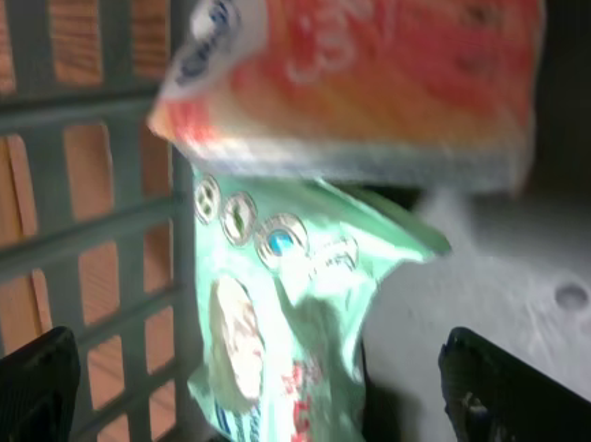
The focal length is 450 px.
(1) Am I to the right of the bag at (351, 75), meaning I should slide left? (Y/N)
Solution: N
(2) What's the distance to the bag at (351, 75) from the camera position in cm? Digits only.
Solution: 7.3
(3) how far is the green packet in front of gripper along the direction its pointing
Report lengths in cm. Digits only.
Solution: 1.9
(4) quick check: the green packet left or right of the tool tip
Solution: right
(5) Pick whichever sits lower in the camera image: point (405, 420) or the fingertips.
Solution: point (405, 420)
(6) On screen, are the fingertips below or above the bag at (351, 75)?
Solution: below
